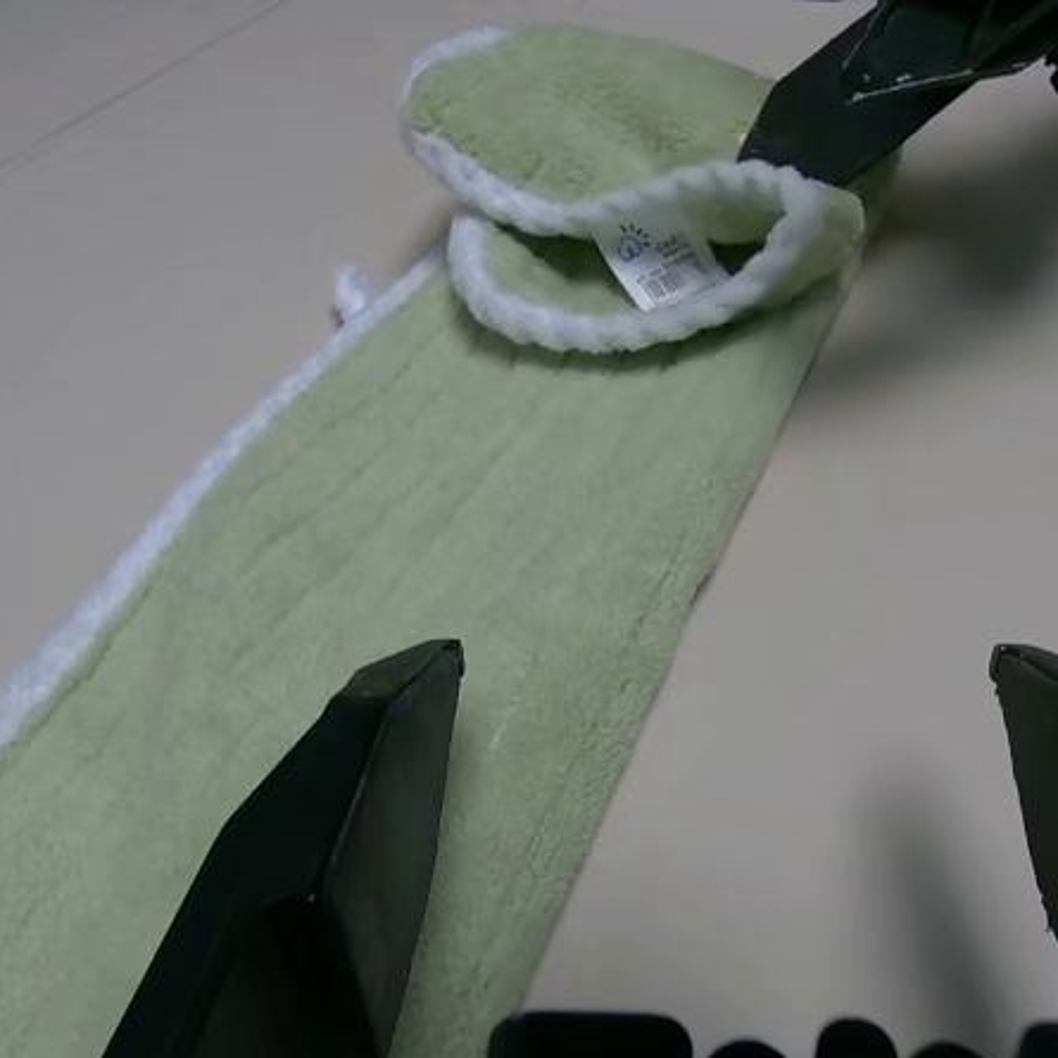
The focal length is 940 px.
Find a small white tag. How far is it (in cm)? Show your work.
Location: (664, 262)
Endpoints: (639, 213), (681, 298)
Size in pixels = √((681 - 639)² + (298 - 213)²) = 95 px
True size ≈ 2.4 cm
Distance from the camera = focal length · true size / size in pixels = 940 · 2.4 / 95 = 23.7 cm
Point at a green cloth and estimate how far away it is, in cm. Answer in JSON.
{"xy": [531, 505], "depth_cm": 21.3}
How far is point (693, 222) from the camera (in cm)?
23.9
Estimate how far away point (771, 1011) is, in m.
0.145
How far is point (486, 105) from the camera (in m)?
0.252
